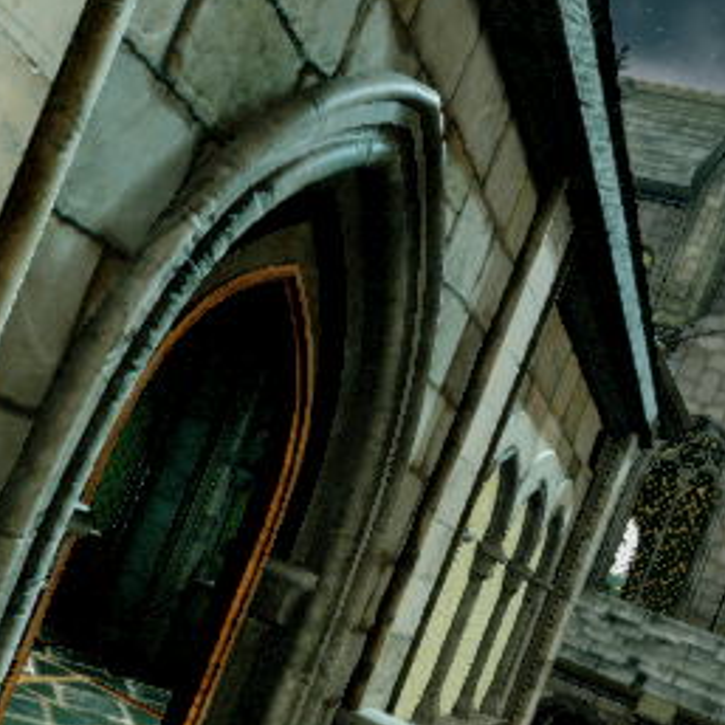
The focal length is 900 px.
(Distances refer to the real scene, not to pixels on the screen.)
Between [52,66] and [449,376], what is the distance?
8.01 ft

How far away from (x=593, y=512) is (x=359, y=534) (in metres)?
4.96

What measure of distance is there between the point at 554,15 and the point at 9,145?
2.30 meters

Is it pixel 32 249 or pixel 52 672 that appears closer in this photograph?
pixel 32 249

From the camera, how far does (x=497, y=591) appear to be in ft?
21.8

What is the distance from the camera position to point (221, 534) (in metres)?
9.73

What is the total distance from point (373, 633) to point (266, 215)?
1.98 m

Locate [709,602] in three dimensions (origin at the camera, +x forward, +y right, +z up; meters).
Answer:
(18.72, 7.63, -5.25)

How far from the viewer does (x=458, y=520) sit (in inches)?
175

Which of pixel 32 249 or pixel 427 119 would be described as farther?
pixel 427 119

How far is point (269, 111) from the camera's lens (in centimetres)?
239

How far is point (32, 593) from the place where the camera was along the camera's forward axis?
2.04m

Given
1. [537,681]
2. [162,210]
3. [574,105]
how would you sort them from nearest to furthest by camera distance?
1. [162,210]
2. [574,105]
3. [537,681]

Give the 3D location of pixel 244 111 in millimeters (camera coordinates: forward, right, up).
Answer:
(2303, -267, 557)

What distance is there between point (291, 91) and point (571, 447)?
495cm

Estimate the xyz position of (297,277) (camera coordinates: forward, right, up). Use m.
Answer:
(3.04, -0.20, 0.24)

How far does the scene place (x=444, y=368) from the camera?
3.87 m

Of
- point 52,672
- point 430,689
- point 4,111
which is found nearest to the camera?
point 4,111

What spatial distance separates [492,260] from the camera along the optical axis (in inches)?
157

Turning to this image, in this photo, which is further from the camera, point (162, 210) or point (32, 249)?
point (162, 210)

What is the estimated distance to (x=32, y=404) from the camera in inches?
75.6

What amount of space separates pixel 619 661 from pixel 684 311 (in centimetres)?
842

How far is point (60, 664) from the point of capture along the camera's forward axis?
339 inches
